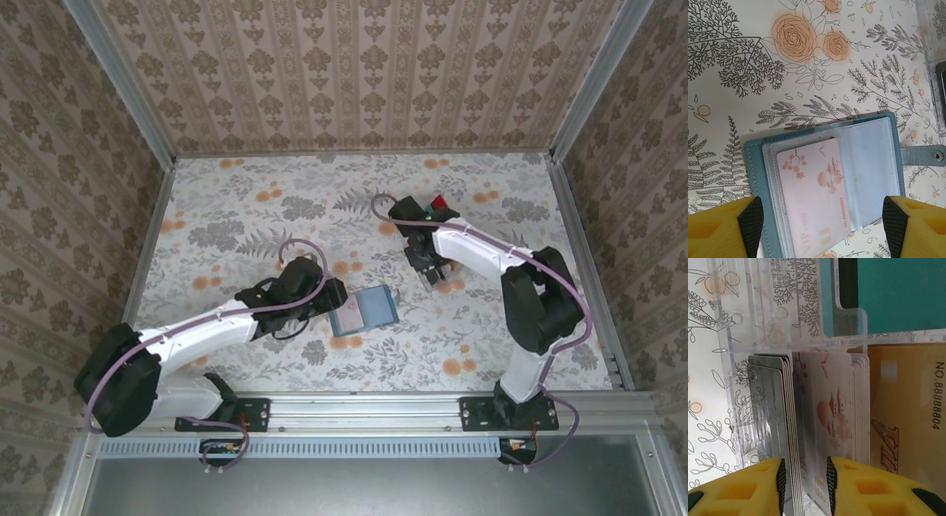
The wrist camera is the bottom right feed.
Lining the jaws up with the gold card located at <915, 414> requires a translation of 3.7 centimetres to the right and 3.3 centimetres up.
The camera is separated from the gold card located at <915, 414> by 7.1 centimetres.
